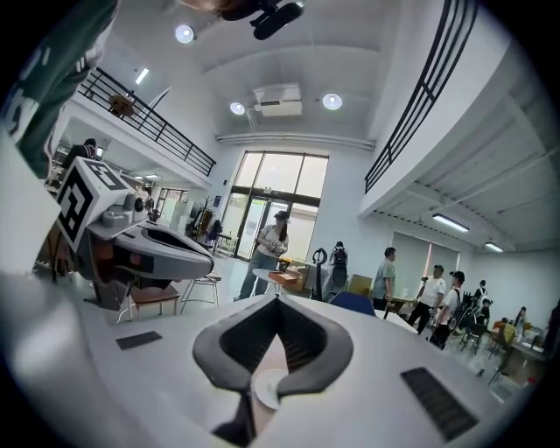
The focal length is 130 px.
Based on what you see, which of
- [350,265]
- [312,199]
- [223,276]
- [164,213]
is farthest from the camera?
[164,213]

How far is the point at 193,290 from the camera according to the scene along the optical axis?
1778mm

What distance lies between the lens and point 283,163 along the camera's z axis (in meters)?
4.575

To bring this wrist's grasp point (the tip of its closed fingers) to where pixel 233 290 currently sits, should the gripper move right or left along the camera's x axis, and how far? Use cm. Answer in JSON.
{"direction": "left", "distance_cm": 88.0}

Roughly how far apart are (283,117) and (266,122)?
30.03 inches

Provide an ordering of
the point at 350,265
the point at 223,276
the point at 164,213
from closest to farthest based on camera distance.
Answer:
the point at 223,276, the point at 350,265, the point at 164,213

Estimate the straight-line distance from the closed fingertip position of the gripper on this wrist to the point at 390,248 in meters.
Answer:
2.886

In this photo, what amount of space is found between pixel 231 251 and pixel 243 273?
4.622ft

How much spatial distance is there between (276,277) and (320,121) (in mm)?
5236

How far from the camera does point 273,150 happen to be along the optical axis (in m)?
4.602

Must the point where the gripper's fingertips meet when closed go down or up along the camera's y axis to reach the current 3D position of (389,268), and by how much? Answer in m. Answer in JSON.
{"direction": "down", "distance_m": 0.611}

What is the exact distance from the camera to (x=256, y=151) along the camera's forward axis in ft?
15.912

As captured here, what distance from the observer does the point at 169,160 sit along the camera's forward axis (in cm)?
312.5

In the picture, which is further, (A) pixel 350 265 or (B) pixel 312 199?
(B) pixel 312 199

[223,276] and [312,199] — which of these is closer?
[223,276]

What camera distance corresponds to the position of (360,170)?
3566mm

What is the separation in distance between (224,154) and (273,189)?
8.940 ft

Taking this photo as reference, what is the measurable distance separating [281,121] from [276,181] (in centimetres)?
244.7

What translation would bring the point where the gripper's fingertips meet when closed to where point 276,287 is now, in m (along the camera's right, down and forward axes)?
(-0.090, 1.306, 2.883)

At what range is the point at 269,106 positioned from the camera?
10.147 feet

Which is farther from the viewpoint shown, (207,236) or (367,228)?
(207,236)

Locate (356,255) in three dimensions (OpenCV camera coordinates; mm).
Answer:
(2122, 698, 3360)

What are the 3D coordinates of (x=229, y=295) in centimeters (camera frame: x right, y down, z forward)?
(-87.0, 112.7, 207.5)

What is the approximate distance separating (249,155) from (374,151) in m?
4.522

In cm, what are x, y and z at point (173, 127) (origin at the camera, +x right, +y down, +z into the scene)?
(-328.2, -316.9, 280.7)

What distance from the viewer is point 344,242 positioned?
3508 mm

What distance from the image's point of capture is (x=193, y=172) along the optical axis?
4.009m
